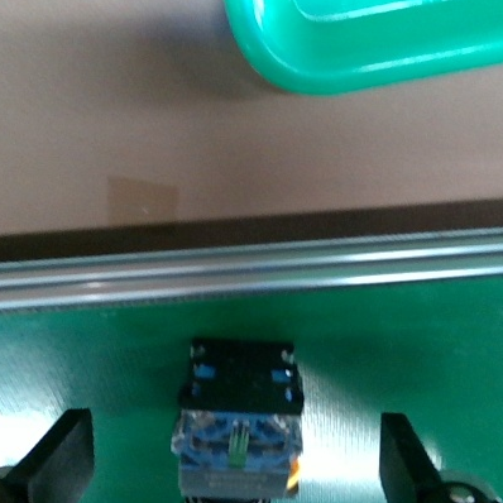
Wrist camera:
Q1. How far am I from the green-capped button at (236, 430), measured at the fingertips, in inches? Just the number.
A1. 0.7

